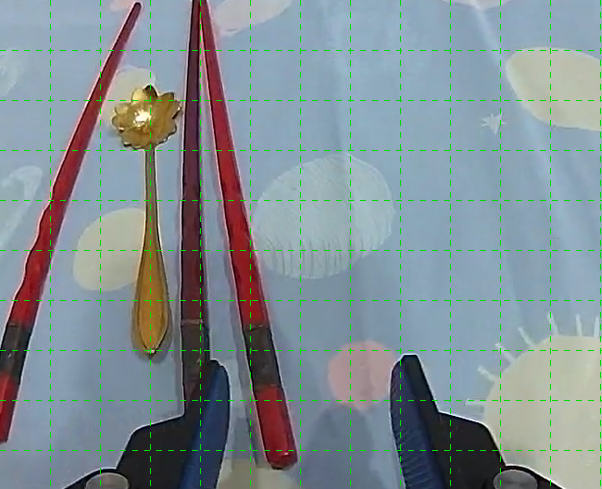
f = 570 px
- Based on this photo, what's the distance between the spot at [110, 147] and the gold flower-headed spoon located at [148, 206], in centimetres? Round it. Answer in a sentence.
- The real-world distance between the spot at [110, 147] and the gold flower-headed spoon located at [148, 206] is approximately 4 centimetres.
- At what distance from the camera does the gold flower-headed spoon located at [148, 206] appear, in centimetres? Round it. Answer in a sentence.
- Seen from the camera, the gold flower-headed spoon located at [148, 206] lies at a depth of 20 centimetres.
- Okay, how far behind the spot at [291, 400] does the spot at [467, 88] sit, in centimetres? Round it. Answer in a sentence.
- With the spot at [291, 400] set to zero depth, the spot at [467, 88] sits at 6 centimetres.
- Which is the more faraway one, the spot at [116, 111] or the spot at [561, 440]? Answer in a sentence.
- Of the spot at [116, 111] and the spot at [561, 440], the one with the larger depth is the spot at [116, 111].
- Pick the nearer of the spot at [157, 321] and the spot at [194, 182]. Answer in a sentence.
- Depth-wise, of the spot at [157, 321] and the spot at [194, 182], the nearer is the spot at [157, 321].
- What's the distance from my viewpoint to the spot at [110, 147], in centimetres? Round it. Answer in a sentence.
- In camera coordinates, the spot at [110, 147] has a depth of 22 centimetres.
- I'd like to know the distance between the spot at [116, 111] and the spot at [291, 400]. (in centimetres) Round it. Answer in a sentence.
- The spot at [291, 400] lies at a distance from the spot at [116, 111] of about 14 centimetres.
